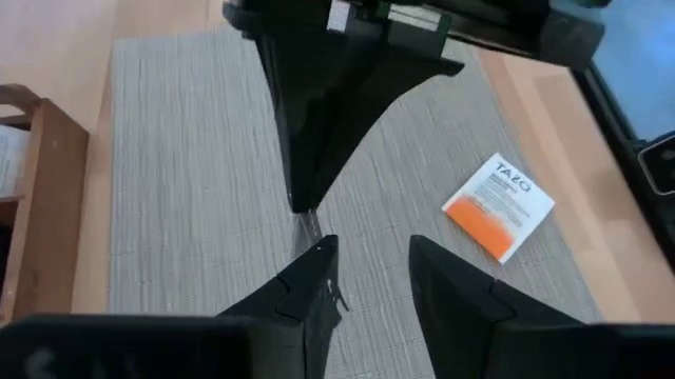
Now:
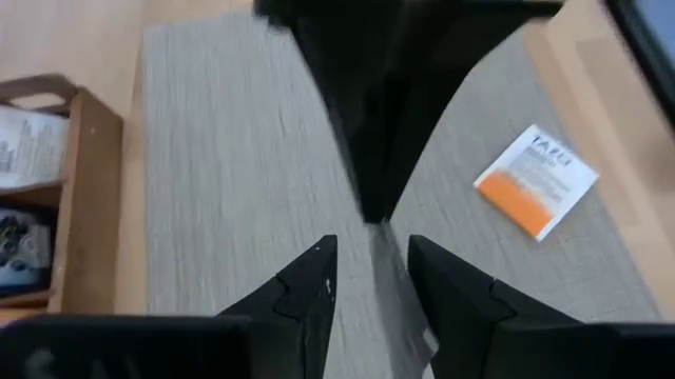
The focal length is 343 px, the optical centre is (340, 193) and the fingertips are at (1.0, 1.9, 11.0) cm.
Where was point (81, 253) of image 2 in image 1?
[36, 274]
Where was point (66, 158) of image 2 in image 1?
[25, 172]
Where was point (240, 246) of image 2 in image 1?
[210, 268]
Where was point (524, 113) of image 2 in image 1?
[489, 142]
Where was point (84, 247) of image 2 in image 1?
[38, 269]
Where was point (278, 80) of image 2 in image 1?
[253, 101]
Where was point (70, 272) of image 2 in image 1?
[21, 295]
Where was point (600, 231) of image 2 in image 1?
[557, 255]
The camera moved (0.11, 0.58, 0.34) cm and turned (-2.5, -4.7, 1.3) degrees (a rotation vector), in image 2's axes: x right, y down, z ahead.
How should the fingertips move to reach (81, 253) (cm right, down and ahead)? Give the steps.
In image 1: (36, 274)
Lens distortion: small
Corrected for the turn = (36, 274) rotated by (2.5, 4.7, -1.3) degrees = (87, 260)
Disparity in y = 260 - 253 = 7 px, too small to triangulate
Depth ≈ 23.4 cm
Right of the camera ≈ -17.9 cm
Down from the camera ≈ 4.2 cm
From the fingertips = (right, down, depth) - fingertips = (-17.9, 4.2, 23.4) - (1.0, 1.9, 11.0) = (-18.9, 2.3, 12.4) cm
Between the fingers? no
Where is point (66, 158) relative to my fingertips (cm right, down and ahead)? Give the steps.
In image 1: (25, 172)
Lens distortion: small
Corrected for the turn = (25, 172) rotated by (2.5, 4.7, -1.3) degrees = (72, 165)
Disparity in y = 165 - 158 = 7 px, too small to triangulate
Depth ≈ 24.9 cm
Right of the camera ≈ -20.2 cm
Down from the camera ≈ -2.6 cm
From the fingertips = (right, down, depth) - fingertips = (-20.2, -2.6, 24.9) - (1.0, 1.9, 11.0) = (-21.2, -4.5, 13.9) cm
Between the fingers? no
